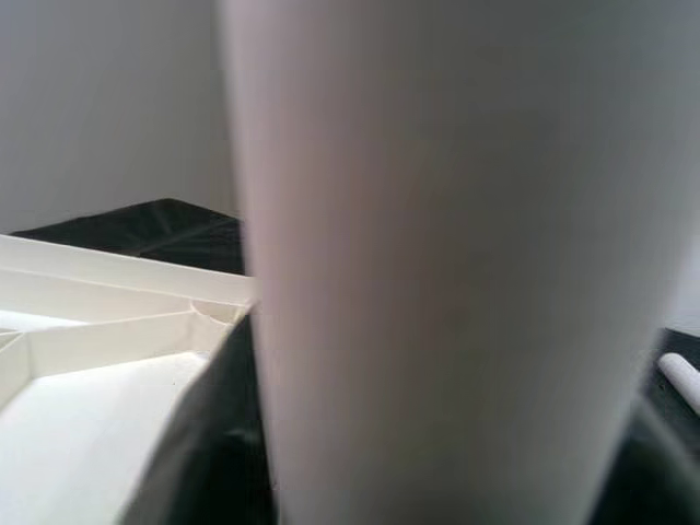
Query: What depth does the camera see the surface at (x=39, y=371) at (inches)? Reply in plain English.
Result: I'd say 9.5 inches.
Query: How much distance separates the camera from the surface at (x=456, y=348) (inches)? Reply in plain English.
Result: Close to 2.2 inches.
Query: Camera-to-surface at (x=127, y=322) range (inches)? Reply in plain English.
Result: Roughly 10.6 inches from the viewpoint.
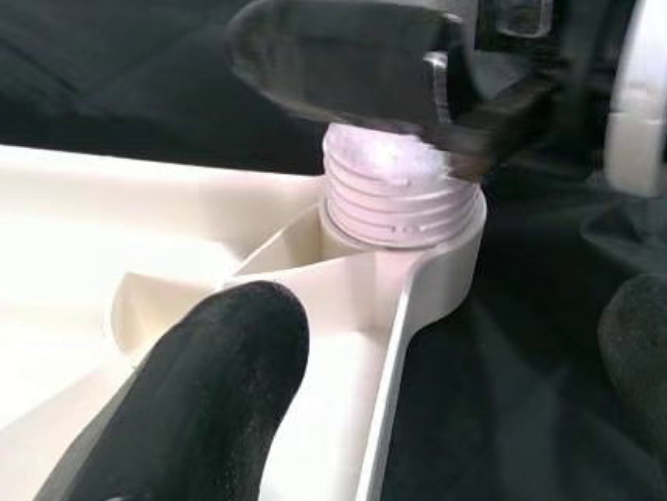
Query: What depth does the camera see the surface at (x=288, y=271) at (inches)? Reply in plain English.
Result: I'd say 7.3 inches.
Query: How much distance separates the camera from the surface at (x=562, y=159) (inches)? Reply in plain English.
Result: Close to 5.6 inches.
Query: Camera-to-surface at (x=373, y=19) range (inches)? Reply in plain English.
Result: Roughly 5.1 inches from the viewpoint.
